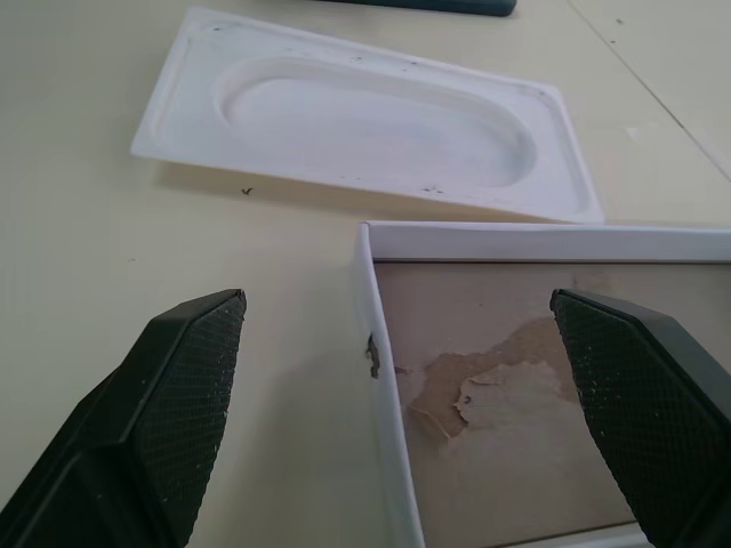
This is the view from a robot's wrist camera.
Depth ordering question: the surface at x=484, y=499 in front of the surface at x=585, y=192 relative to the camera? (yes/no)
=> yes
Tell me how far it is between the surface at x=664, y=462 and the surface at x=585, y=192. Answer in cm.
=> Roughly 16.0 centimetres.
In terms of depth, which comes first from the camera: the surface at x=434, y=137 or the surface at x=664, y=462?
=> The surface at x=664, y=462 is in front.
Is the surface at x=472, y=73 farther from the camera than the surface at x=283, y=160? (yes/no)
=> yes
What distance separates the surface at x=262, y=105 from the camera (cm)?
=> Close to 19.6 centimetres.
